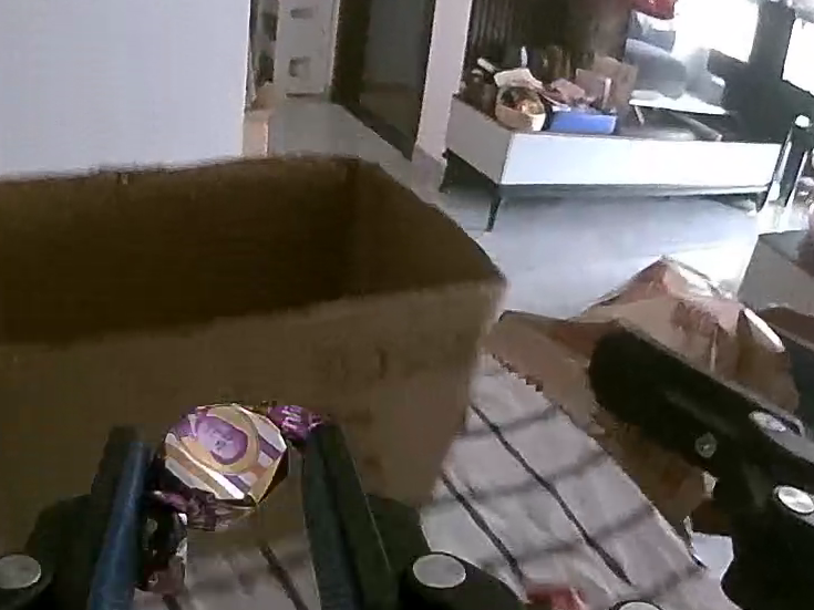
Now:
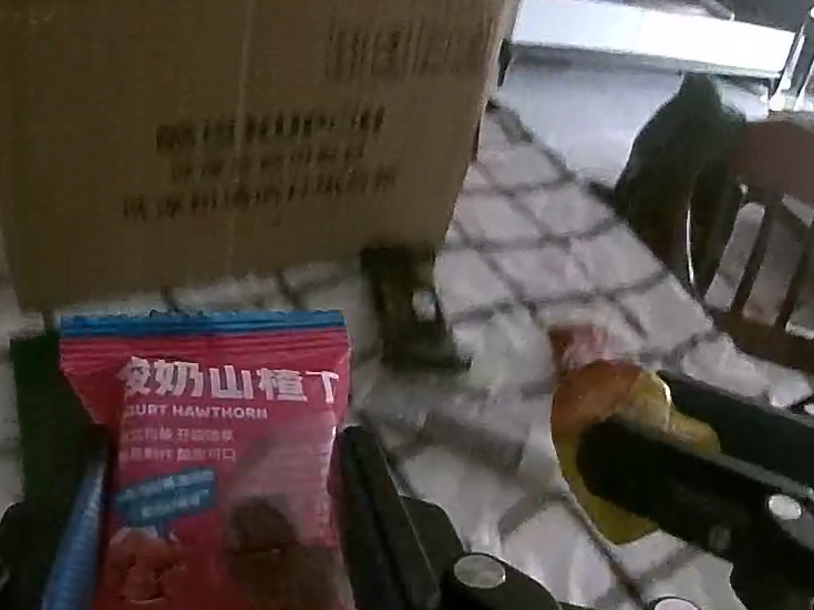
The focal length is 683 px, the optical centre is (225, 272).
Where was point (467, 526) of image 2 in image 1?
out of view
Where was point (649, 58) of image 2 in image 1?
[638, 187]
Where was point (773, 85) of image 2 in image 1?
[761, 199]
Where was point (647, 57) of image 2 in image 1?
[635, 186]
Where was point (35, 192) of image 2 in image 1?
[25, 498]
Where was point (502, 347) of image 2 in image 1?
out of view
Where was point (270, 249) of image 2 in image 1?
[256, 528]
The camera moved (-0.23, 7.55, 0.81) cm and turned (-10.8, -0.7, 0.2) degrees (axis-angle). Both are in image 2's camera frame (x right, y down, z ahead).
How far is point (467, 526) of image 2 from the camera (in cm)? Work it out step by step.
Match in image 1: out of view, so can't triangulate
Depth ≈ 24.0 cm
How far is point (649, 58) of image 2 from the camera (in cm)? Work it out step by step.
Match in image 1: (638, 187)
Lens distortion: too large to triangulate
Depth ≈ 227.8 cm
